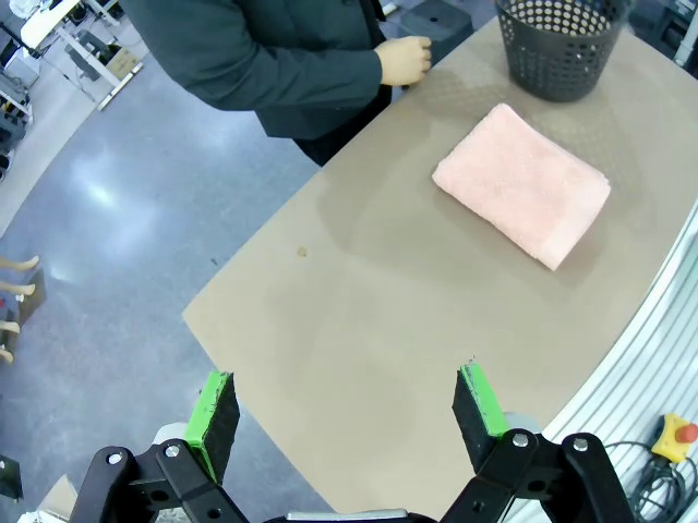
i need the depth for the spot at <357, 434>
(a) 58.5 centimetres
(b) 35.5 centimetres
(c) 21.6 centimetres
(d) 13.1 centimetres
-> a
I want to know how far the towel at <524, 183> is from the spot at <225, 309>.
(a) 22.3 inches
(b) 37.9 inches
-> a
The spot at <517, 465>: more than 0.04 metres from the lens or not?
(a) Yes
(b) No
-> a
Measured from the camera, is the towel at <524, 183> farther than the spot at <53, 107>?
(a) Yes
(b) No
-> b
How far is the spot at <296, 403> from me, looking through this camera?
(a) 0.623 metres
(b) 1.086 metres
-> a
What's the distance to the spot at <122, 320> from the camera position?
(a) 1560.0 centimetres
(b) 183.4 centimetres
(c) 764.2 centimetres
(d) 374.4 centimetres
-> b
